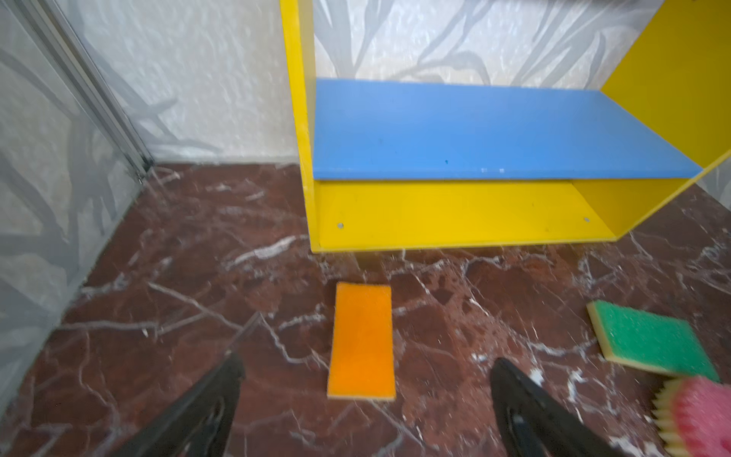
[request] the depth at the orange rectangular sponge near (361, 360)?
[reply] 10.8 in
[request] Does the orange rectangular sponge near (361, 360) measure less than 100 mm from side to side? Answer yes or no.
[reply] Yes
